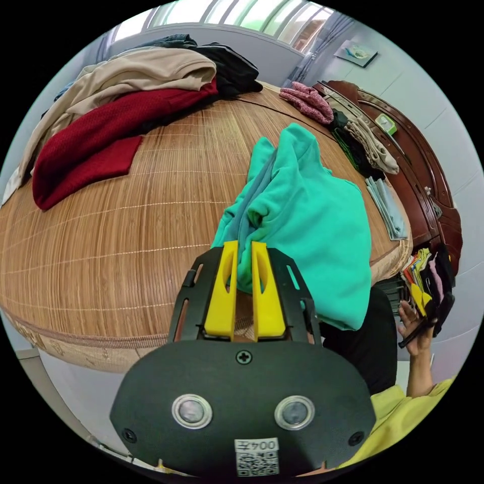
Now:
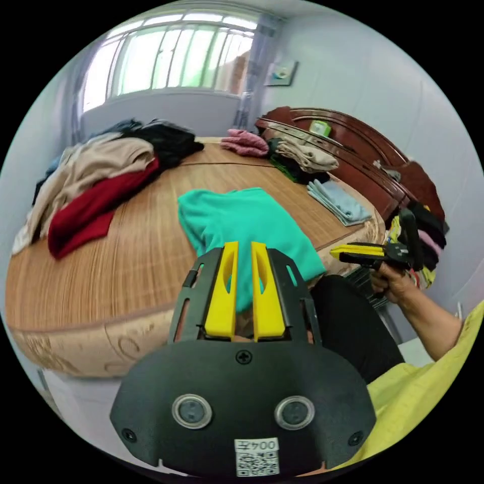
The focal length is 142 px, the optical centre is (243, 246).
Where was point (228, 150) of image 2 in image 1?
[287, 103]
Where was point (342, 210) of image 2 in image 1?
[394, 223]
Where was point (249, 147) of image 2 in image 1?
[315, 110]
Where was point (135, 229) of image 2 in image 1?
[181, 172]
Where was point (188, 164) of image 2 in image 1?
[247, 102]
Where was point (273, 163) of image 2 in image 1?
[335, 136]
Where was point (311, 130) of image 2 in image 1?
[376, 120]
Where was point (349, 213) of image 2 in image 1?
[398, 229]
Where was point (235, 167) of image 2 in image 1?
[302, 126]
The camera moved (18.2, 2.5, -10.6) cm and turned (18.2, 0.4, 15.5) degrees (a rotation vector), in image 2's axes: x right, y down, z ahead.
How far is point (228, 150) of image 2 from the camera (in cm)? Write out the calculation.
Match in image 1: (287, 103)
Lens distortion: too large to triangulate
Depth ≈ 99.6 cm
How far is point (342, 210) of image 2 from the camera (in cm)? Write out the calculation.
Match in image 1: (394, 223)
Lens distortion: too large to triangulate
Depth ≈ 58.1 cm
